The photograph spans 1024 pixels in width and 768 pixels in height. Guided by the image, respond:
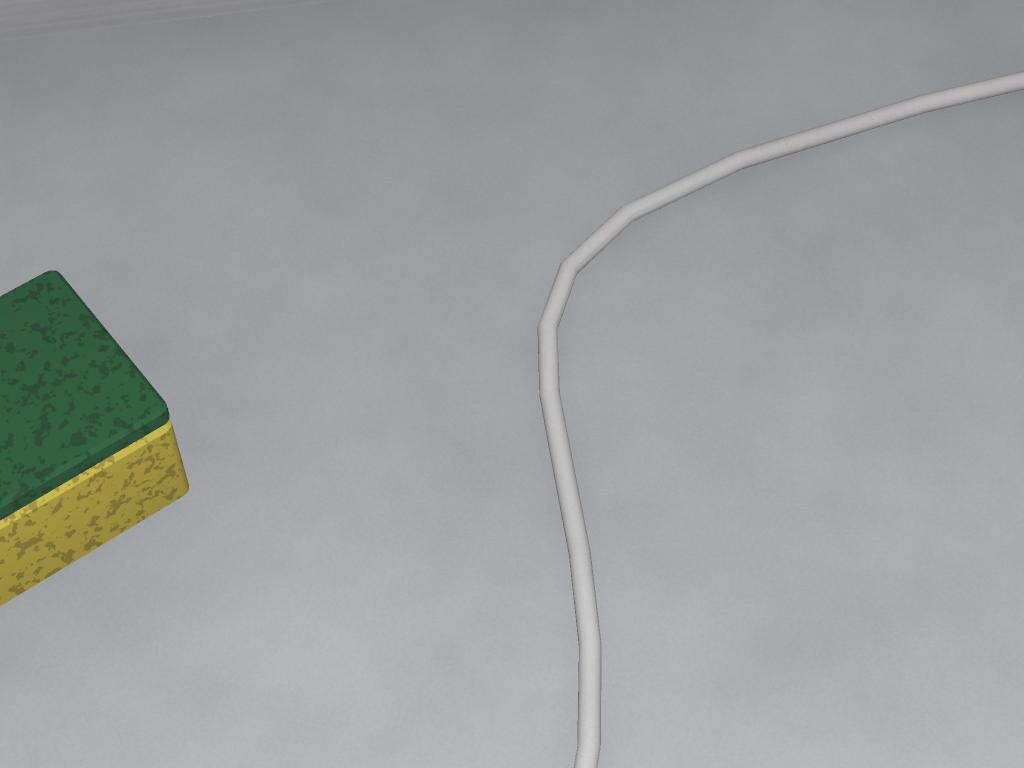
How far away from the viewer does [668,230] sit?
1.707 feet

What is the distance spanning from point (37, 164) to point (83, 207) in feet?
0.07

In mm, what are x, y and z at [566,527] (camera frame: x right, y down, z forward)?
(13, 35, 458)

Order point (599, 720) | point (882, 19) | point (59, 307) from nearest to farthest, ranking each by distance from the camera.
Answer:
point (599, 720)
point (59, 307)
point (882, 19)

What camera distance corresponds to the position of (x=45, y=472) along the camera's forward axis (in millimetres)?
430

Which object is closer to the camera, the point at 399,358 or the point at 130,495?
the point at 130,495

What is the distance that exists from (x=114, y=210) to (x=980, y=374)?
24.0 cm

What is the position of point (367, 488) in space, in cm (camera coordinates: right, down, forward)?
(-3.6, 2.6, 47.1)

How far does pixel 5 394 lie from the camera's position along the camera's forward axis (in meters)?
0.44

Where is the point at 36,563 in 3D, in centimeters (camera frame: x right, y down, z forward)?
(-11.3, 4.3, 44.8)

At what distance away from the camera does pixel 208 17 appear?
1.886 ft

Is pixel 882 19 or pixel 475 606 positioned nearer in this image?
pixel 475 606

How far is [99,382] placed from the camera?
445mm

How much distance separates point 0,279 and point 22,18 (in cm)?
9.6

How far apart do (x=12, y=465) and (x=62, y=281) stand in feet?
0.18

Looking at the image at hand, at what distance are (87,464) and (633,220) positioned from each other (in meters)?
0.17

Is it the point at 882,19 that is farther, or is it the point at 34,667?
the point at 882,19

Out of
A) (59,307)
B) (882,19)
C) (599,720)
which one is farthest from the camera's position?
(882,19)

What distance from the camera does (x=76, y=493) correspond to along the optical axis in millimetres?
440

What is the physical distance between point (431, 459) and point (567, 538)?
43 millimetres

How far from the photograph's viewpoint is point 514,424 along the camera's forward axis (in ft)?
1.58

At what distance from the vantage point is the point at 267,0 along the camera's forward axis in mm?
574

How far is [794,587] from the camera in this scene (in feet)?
1.48
